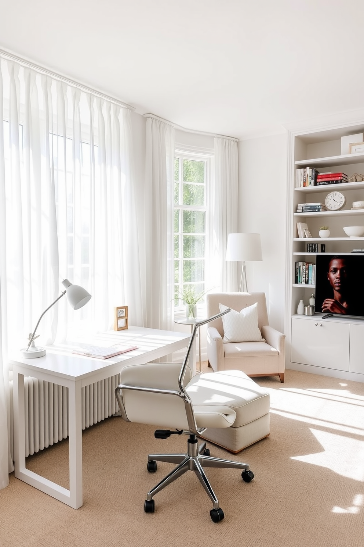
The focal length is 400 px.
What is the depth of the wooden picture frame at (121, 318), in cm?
329.9
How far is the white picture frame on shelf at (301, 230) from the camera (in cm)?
435.2
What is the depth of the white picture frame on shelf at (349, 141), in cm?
406.2
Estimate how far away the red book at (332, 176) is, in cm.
414.5
